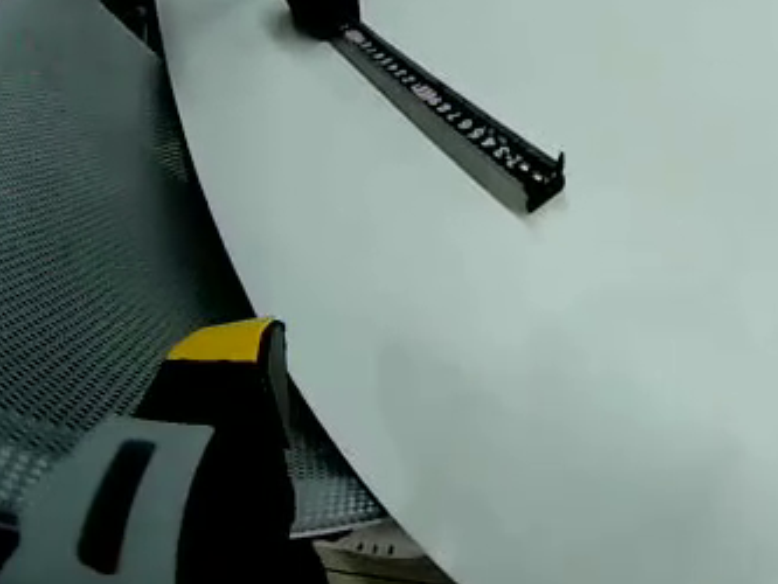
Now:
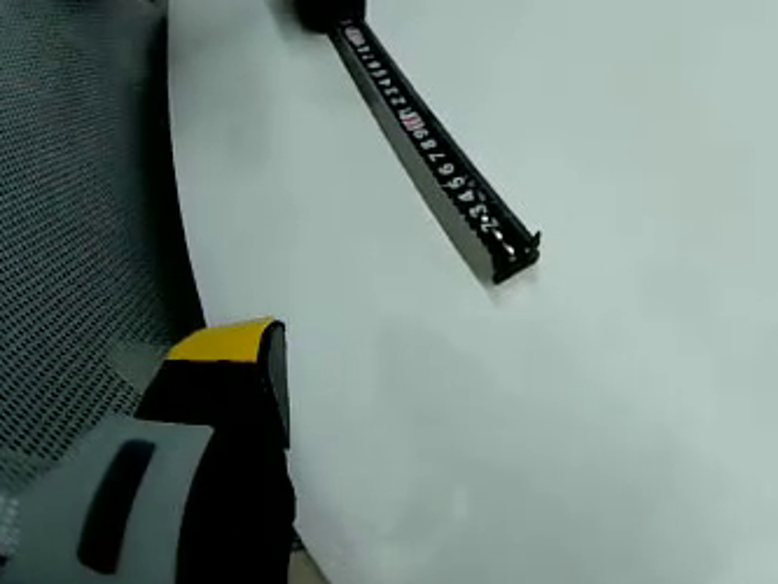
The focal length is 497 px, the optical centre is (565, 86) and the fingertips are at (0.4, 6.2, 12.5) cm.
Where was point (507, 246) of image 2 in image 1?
[535, 175]
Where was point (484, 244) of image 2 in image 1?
[514, 176]
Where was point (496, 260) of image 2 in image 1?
[528, 187]
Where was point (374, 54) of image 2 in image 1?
[377, 47]
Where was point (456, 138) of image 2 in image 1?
[469, 99]
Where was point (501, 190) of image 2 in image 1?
[519, 131]
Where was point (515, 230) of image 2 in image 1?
[538, 159]
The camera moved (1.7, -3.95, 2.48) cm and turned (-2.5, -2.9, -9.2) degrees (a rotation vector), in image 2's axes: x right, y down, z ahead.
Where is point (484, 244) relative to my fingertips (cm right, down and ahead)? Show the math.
Match in image 1: (514, 176)
Lens distortion: small
With the camera's turn undone = (514, 176) rotated by (2.5, 2.9, 9.2) degrees = (528, 146)
Parallax in y = 146 - 244 = -98 px
Pixels from centre = 146 - 86 = 60 px
Depth = (focal length · move down - pixels from centre · move ahead) / parallax = (497 · (-3.95) - 60 · 2.48) / (-98) = (-1963.15 - 148.8) / (-98) = -2111.95 / (-98) = 21.6 cm
Right of the camera ≈ -3.6 cm
Down from the camera ≈ 7.2 cm
Offset = (right, down, depth) - fingertips = (-3.6, 7.2, 21.6) - (0.4, 6.2, 12.5) = (-4.0, 1.0, 9.1) cm
Between the fingers? no
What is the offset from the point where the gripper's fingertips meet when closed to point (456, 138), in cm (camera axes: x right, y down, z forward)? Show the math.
Match in image 1: (469, 99)
Lens distortion: small
With the camera's turn undone = (469, 99) rotated by (2.5, 2.9, 9.2) degrees = (496, 64)
Parallax in y = 64 - 138 = -74 px
Pixels from centre = 64 - 86 = -22 px
Depth = (focal length · move down - pixels from centre · move ahead) / parallax = (497 · (-3.95) - (-22) · 2.48) / (-74) = (-1963.15 - (-54.56)) / (-74) = -1908.59 / (-74) = 25.8 cm
Right of the camera = (x - centre x) · depth / focal length = (456 - 565) · 25.8 / 497 = -5.7 cm
Down from the camera = (y - centre y) · depth / focal length = (138 - 86) · 25.8 / 497 = 2.7 cm
Offset = (right, down, depth) - fingertips = (-5.7, 2.7, 25.8) - (0.4, 6.2, 12.5) = (-6.1, -3.5, 13.3) cm
Between the fingers? no
